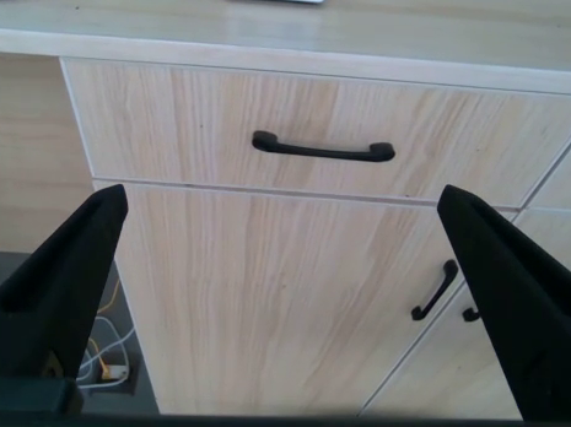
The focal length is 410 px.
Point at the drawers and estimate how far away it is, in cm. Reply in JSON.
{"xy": [231, 120], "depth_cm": 36.1}
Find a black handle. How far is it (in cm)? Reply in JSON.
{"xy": [323, 152], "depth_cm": 37.2}
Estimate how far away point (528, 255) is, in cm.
9.7
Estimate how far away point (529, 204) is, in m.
0.447
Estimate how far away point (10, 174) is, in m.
1.047
